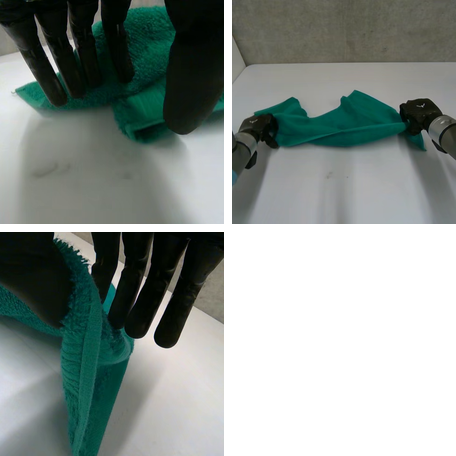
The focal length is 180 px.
1. Which object lies further away from the lens, the surface at 202,342 or the surface at 219,280?
A) the surface at 202,342 B) the surface at 219,280
B)
2. Given 100 cm, is the surface at 205,321 nearer the camera than that?
A) No B) Yes
B)
3. Looking at this photo, what's the depth of the surface at 92,260?
A) 58 cm B) 39 cm
A)
4. Give me the range from the camera to the surface at 211,309.
A) 119 cm B) 57 cm
B)
5. How far from the surface at 211,309 is the surface at 205,321?
A) 9 cm B) 15 cm
A)
6. Compared with the surface at 207,330, is the surface at 201,291 farther from the camera?
A) No B) Yes
B)
7. Measure how far the surface at 219,280 and the surface at 207,330 are from each other.
A) 13 cm B) 18 cm
B)
